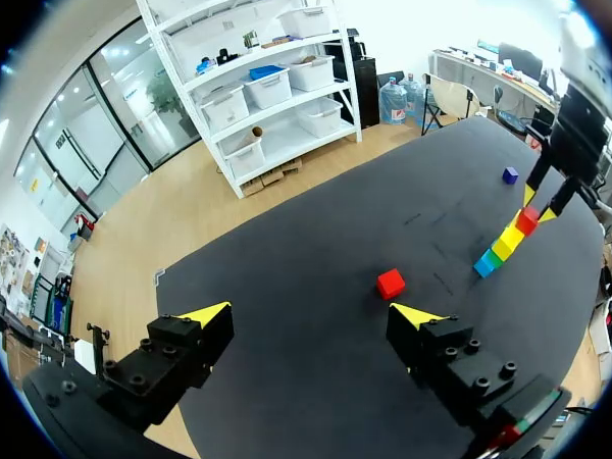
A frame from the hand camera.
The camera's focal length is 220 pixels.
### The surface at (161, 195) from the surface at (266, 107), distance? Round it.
1.6 m

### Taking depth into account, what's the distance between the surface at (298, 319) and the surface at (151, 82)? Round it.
3.0 m

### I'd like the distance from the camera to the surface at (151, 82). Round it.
1.6 m

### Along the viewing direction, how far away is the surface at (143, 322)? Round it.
1.1 m

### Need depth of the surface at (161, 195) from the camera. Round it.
1.9 m

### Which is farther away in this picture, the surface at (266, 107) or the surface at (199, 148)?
the surface at (199, 148)

